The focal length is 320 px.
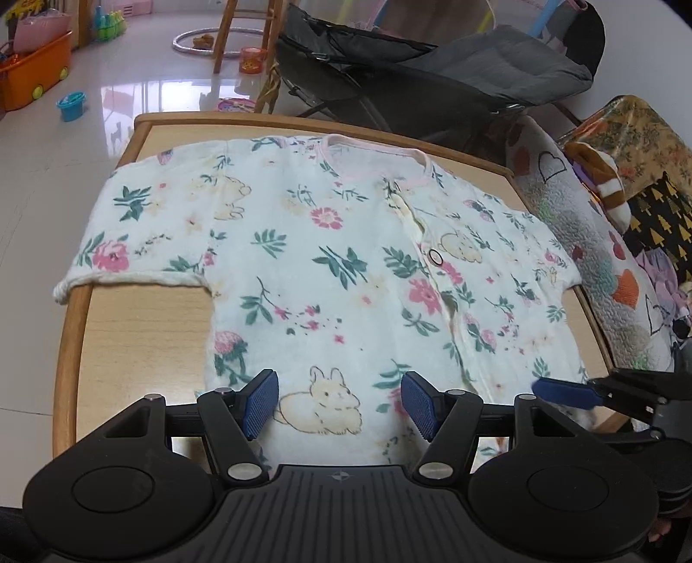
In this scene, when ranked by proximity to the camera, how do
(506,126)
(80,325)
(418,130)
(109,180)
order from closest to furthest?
(80,325) → (109,180) → (418,130) → (506,126)

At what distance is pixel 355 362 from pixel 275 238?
93 millimetres

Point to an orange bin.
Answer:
(34, 77)

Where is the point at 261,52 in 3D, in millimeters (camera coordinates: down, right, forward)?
(-1300, -423, 1285)

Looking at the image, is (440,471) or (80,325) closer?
(440,471)

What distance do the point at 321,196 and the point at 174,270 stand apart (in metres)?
0.125

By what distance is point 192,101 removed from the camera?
110.1 cm

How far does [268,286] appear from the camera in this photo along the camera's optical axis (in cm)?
18.5

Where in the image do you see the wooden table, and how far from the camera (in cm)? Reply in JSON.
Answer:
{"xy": [143, 329], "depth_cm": 15.8}

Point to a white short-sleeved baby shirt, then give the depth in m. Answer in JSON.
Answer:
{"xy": [346, 268], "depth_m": 0.213}

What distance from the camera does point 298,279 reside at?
0.198 m

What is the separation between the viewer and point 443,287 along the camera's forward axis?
23.4cm

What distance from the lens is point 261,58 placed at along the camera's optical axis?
1.311 metres

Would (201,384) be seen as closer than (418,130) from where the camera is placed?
Yes

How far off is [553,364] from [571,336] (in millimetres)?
47

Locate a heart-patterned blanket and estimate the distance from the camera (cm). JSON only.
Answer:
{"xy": [584, 242], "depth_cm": 73.7}

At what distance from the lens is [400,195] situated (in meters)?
0.283

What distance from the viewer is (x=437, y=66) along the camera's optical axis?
82.4 cm

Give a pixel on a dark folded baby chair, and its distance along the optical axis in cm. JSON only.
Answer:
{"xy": [432, 77], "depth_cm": 53.9}

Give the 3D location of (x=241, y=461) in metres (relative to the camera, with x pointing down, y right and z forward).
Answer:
(0.036, -0.023, 0.064)

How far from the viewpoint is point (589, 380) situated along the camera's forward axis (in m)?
0.182

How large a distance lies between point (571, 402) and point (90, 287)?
339mm
